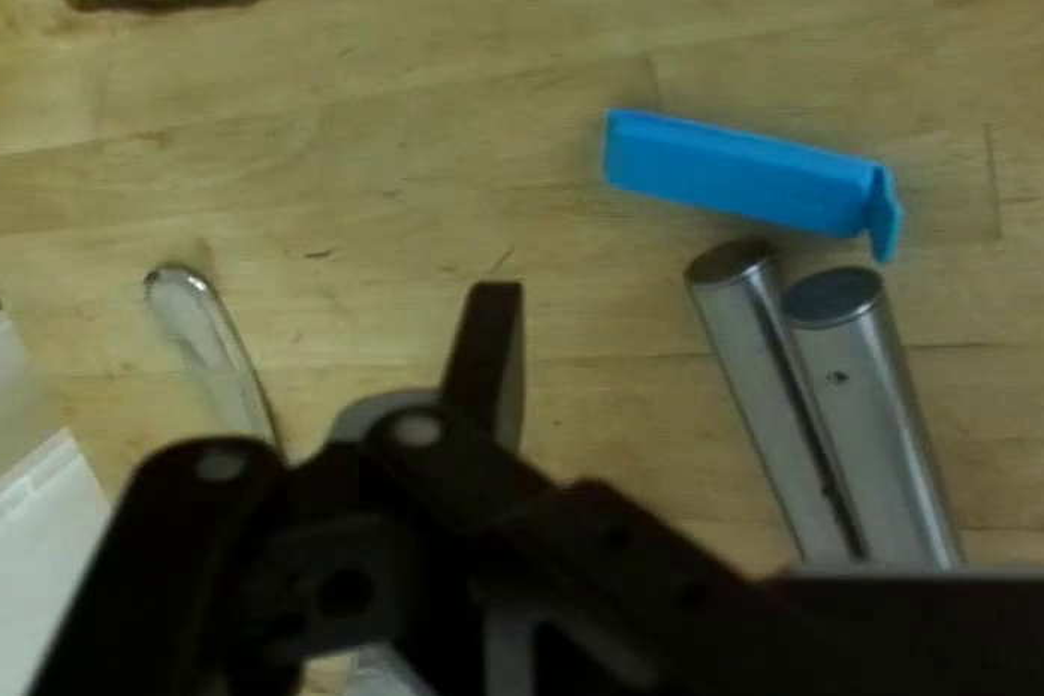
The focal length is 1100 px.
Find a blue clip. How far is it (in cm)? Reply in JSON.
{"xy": [774, 181], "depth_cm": 21.0}
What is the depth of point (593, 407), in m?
0.263
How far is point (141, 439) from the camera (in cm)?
33.5
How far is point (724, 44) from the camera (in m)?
0.210
